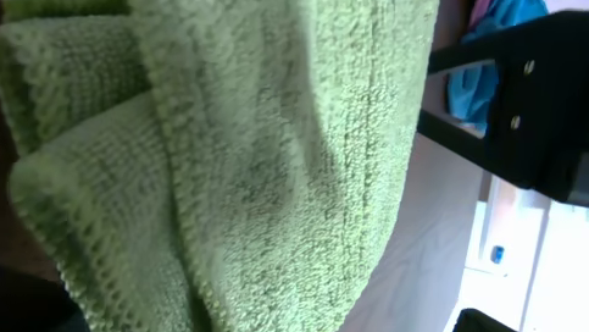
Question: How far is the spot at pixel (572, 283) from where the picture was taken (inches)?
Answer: 111.6 inches

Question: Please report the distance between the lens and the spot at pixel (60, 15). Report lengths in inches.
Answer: 2.8 inches

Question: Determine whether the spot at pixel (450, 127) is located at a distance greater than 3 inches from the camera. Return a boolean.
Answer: True

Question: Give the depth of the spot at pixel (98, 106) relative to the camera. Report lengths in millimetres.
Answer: 66 millimetres

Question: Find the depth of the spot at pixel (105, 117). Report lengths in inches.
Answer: 2.6 inches

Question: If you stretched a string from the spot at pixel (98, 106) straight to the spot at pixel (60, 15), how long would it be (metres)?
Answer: 0.021 metres

